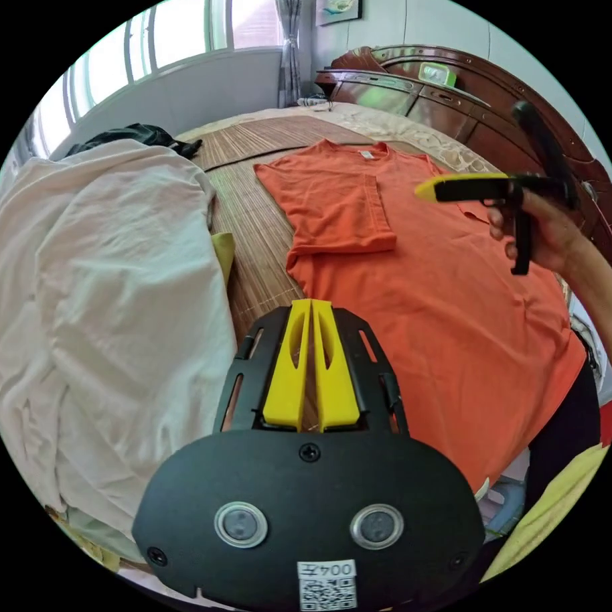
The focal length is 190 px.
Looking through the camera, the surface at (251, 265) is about 24 centimetres away.
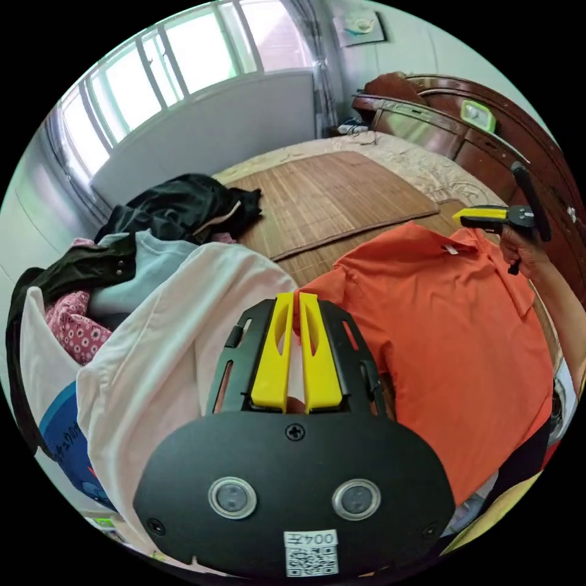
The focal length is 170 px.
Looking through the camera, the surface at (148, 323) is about 16 centimetres away.
